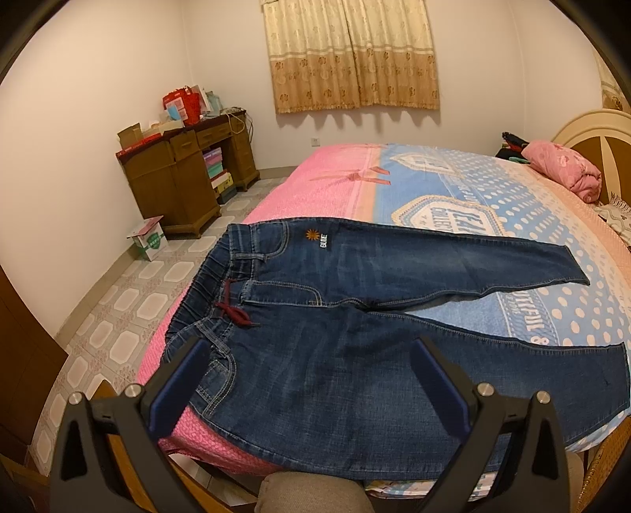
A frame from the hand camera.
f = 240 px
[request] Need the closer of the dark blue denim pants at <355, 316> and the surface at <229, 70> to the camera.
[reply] The dark blue denim pants at <355, 316>
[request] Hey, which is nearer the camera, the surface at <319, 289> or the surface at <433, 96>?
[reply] The surface at <319, 289>
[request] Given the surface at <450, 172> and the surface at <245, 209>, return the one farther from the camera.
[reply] The surface at <245, 209>
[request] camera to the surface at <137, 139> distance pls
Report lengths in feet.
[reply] 4.1 ft
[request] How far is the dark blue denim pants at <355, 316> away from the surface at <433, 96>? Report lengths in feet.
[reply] 7.2 ft
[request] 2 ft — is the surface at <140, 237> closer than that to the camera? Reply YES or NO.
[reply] NO
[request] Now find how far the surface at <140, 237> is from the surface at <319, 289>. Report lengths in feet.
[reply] 5.2 ft
